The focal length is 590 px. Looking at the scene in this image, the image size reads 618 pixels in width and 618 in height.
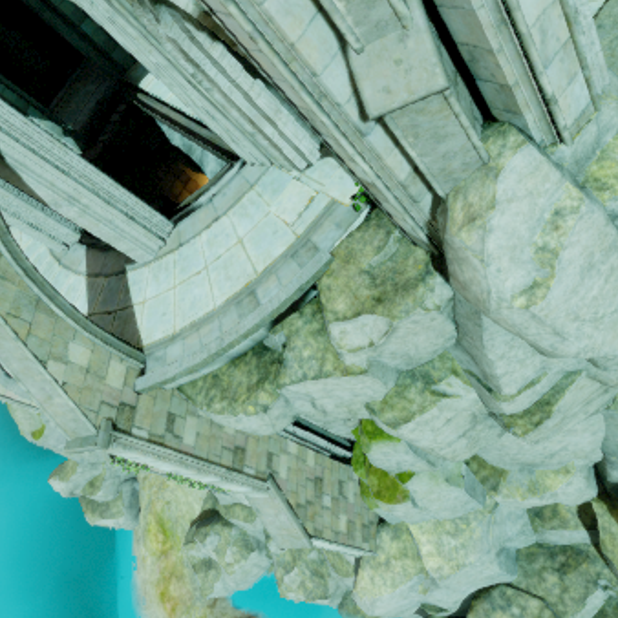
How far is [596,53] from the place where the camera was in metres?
6.18

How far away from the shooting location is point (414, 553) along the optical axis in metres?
16.9

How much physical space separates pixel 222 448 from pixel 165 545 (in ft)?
58.4

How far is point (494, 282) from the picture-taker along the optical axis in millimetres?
6546

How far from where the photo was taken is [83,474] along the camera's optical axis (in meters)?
28.3

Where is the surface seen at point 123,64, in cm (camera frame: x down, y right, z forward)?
(-769, -584, 1733)

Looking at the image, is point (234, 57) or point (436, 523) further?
point (436, 523)

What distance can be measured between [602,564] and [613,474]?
3384 millimetres

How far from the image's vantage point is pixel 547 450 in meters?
12.7

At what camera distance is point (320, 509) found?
50.7 ft

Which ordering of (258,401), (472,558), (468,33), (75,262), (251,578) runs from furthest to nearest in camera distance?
(251,578), (472,558), (75,262), (258,401), (468,33)

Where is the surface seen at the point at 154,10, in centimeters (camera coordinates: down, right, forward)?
(-412, -213, 752)

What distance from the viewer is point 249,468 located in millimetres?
13338

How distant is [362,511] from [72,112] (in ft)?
50.1

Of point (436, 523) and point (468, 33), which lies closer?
point (468, 33)

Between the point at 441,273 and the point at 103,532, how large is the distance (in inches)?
1332

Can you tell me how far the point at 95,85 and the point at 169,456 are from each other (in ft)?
42.8

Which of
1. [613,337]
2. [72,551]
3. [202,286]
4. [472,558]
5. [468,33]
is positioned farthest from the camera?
[72,551]

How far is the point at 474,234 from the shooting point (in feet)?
21.1

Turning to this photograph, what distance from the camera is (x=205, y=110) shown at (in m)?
10.4

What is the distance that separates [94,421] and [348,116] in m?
6.88

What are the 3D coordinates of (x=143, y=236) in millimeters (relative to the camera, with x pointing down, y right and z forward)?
(-1545, -3463, 11962)

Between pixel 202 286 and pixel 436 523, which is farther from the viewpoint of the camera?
pixel 436 523
